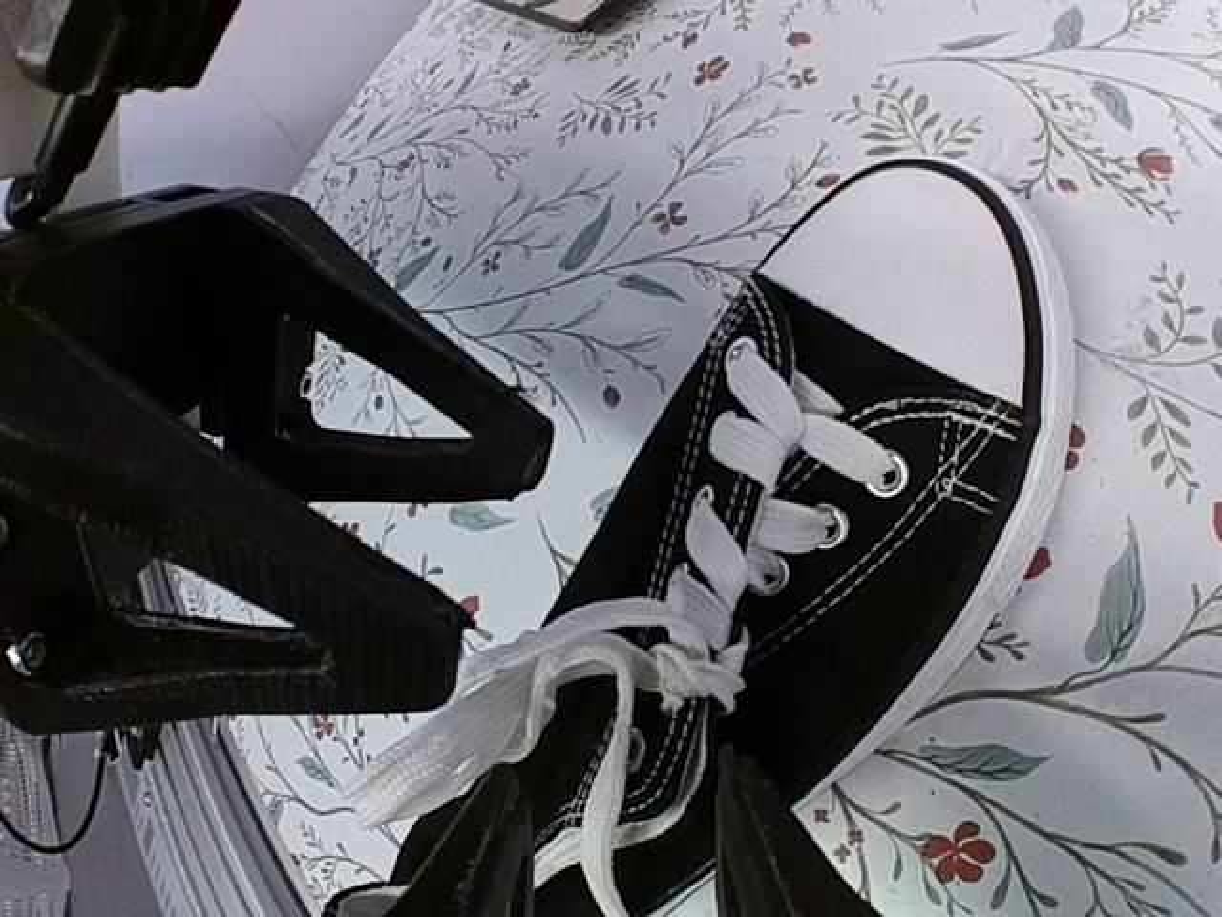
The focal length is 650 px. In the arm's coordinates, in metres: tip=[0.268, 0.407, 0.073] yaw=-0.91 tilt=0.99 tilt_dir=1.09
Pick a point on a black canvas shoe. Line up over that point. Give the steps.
Black canvas shoe: pixel (829, 514)
Where the gripper would land: (679, 778)
Error right in the image ≈ 0.030 m
Error up in the image ≈ 0.048 m
Image right, in the arm's axes = (cos(yaw), sin(yaw)) = (cos(-0.91), sin(-0.91)) = (0.614, -0.790)
Image up, in the arm's axes = (-sin(yaw), cos(yaw)) = (0.790, 0.614)
Move = error right × image right + error up × image up = 0.030 × (0.614, -0.790) + 0.048 × (0.790, 0.614) = (0.056, 0.006) m
Target = tip + move = (0.268, 0.407) + (0.056, 0.006) = (0.324, 0.413) m
Length of the move = √(0.056² + 0.006²) = 0.056 m
Lined up before moving (within 0.02 m)? 0.056 ≥ 0.02, so no
